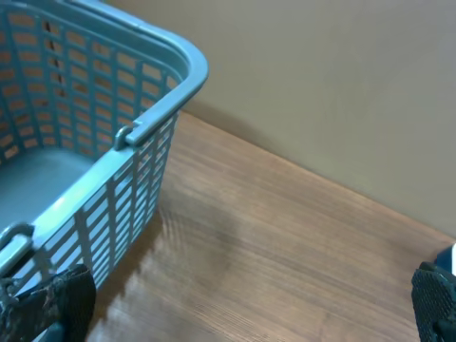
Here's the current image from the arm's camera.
Input: By how much should the gripper move forward to bring its tips level with the grey plastic lattice basket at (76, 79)? Measure in centimeters. Roughly is fine.
Output: 35 cm forward.
Input: sideways offset the grey plastic lattice basket vs gripper
Measure in centimeters. Roughly is fine.
Output: It comes to 24 cm to the left.
